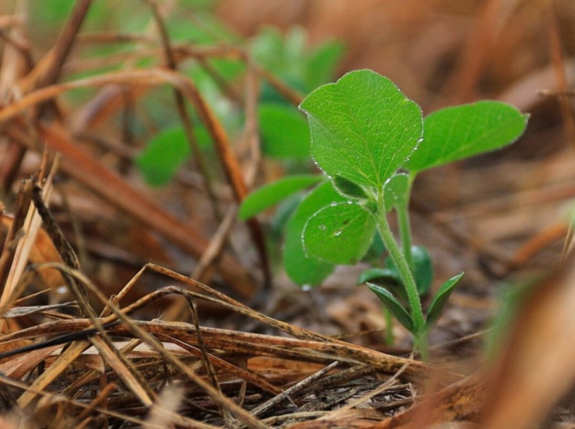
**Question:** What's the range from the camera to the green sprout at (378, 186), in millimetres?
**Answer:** 158 mm

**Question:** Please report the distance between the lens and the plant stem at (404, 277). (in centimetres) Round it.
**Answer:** 16 cm

